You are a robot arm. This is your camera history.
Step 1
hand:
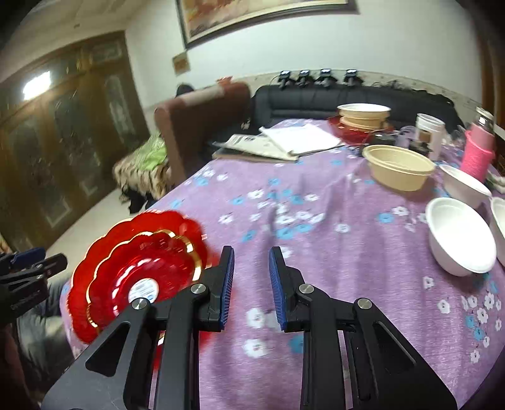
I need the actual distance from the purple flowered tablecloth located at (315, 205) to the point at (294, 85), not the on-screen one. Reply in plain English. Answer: About 1.491 m, straight-line.
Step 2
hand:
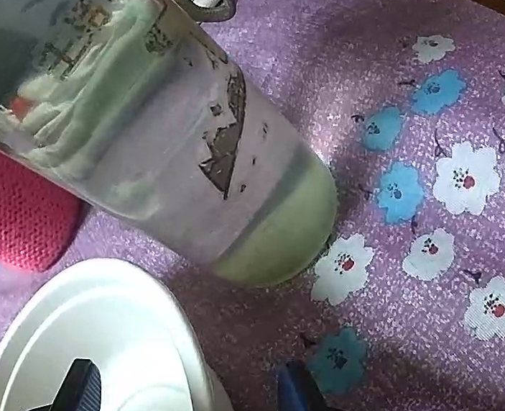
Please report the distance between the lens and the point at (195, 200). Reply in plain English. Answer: The camera is 0.128 m from the point at (195, 200).
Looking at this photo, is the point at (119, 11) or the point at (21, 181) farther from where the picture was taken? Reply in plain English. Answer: The point at (21, 181) lies farther out.
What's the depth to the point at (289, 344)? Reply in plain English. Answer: 0.160 m, roughly.
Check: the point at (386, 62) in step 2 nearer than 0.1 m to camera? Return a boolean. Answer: false
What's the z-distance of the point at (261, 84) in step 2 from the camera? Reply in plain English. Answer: 0.233 m.
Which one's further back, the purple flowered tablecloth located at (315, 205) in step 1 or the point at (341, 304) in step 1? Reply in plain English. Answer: The purple flowered tablecloth located at (315, 205) in step 1 is the farther one.
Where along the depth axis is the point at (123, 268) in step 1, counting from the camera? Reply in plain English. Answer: That's 0.220 m.
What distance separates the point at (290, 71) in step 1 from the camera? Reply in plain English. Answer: It's about 1.355 m away.
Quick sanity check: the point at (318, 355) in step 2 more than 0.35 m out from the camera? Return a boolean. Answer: false
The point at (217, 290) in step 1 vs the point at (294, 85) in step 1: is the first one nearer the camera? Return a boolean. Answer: true
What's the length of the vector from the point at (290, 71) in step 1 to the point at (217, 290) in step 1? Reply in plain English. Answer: It's about 1.785 m.
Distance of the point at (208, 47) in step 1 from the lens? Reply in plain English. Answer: Somewhere near 1.559 m.
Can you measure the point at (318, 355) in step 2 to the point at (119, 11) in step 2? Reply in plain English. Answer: Around 0.126 m, point to point.
